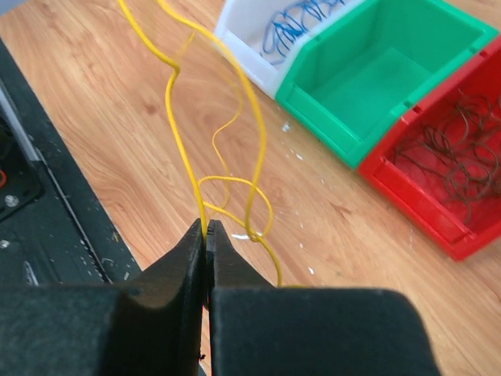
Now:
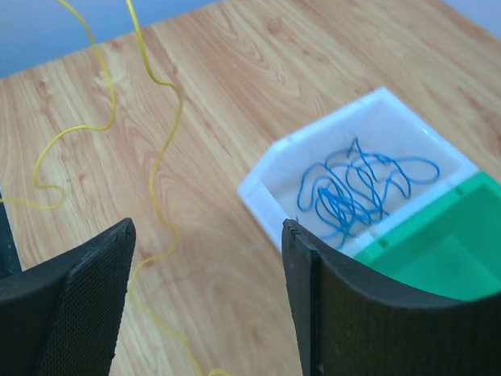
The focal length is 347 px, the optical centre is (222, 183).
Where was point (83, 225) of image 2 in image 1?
[97, 96]
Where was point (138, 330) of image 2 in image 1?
[151, 154]
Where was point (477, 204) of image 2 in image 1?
[399, 6]
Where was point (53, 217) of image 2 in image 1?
[74, 96]
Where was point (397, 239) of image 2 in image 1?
[328, 33]
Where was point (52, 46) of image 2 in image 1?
out of view
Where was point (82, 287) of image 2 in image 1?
on the gripper
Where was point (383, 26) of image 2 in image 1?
out of view
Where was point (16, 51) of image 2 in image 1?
out of view
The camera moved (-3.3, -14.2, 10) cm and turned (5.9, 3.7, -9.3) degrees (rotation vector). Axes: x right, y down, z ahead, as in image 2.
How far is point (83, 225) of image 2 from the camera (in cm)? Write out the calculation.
In image 1: (97, 96)
Lens distortion: small
With the camera's turn undone = (97, 96) rotated by (-5.9, -3.7, 9.3) degrees = (87, 111)
Parallax in y = 111 - 225 = -114 px
Pixels from centre = 111 - 183 = -72 px
Depth = (focal length · move down - pixels from centre · move ahead) / parallax = (347 · (-14.2) - (-72) · 10) / (-114) = (-4927.4 - (-720)) / (-114) = -4207.4 / (-114) = 36.9 cm
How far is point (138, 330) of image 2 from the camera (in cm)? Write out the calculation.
In image 1: (151, 154)
Lens distortion: small
With the camera's turn undone = (151, 154) rotated by (-5.9, -3.7, 9.3) degrees = (131, 176)
Parallax in y = 176 - 330 = -154 px
Pixels from centre = 176 - 183 = -7 px
Depth = (focal length · move down - pixels from centre · move ahead) / parallax = (347 · (-14.2) - (-7) · 10) / (-154) = (-4927.4 - (-70)) / (-154) = -4857.4 / (-154) = 31.5 cm
